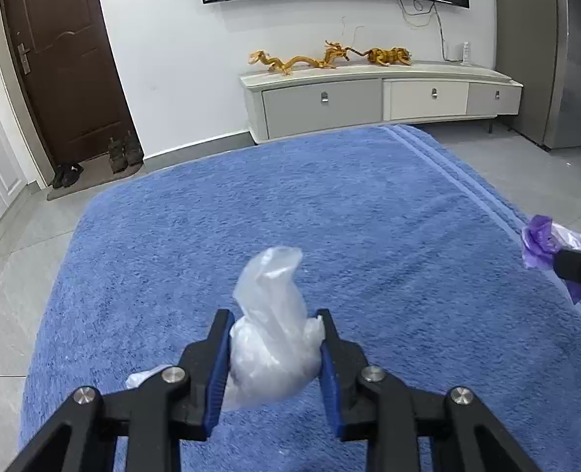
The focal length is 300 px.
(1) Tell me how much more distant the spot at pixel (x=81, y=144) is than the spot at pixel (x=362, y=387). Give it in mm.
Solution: Roughly 1728 mm.
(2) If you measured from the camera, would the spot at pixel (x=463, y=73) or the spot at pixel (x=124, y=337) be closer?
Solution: The spot at pixel (x=124, y=337).
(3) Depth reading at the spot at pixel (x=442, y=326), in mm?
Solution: Roughly 213 mm.
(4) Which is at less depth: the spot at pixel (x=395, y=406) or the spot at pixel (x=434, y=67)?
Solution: The spot at pixel (x=395, y=406).
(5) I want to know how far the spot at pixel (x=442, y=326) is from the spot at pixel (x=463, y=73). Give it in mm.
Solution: Roughly 1700 mm.
